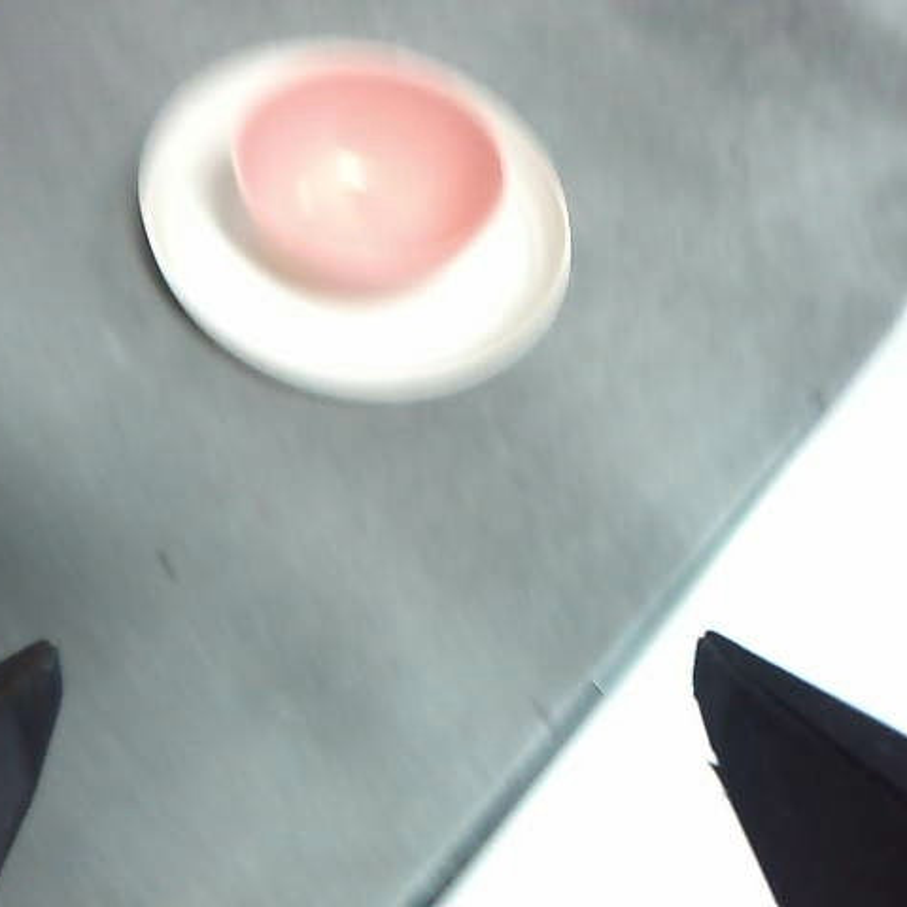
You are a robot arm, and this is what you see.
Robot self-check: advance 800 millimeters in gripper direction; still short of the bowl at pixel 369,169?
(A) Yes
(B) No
(B) No
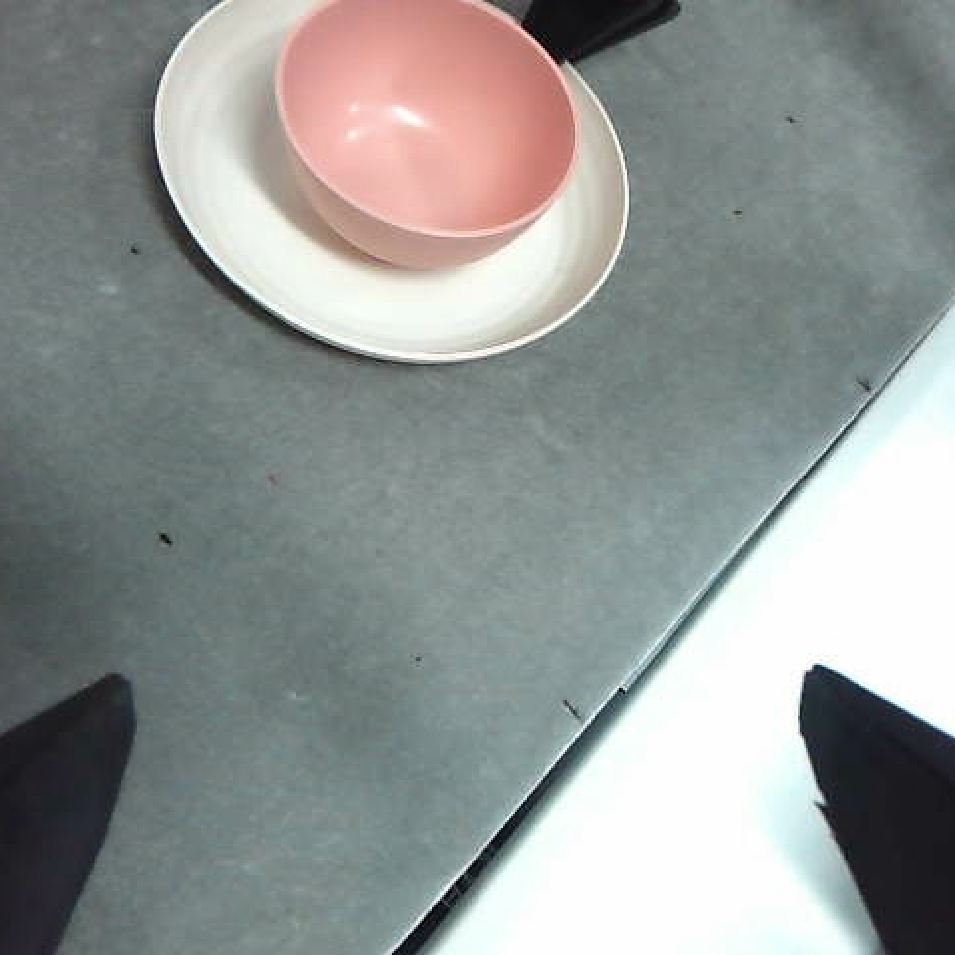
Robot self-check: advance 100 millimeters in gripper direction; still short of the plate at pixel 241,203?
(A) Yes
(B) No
(A) Yes
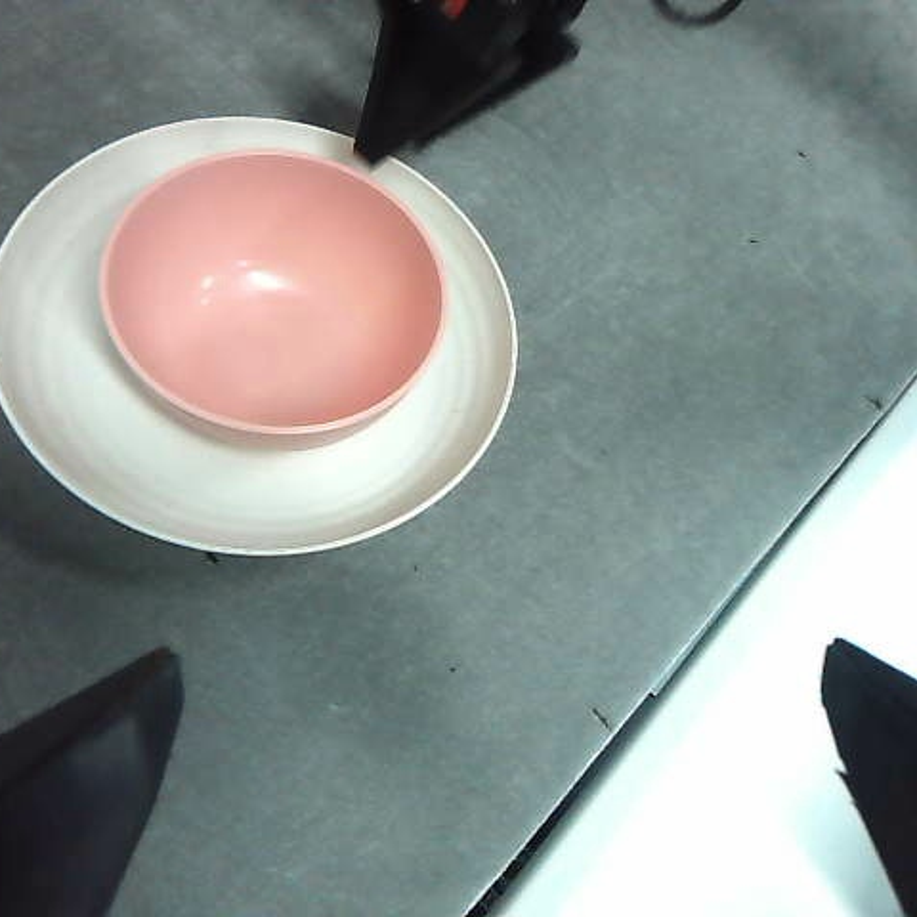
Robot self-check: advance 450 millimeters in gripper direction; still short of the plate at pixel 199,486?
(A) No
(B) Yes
(A) No
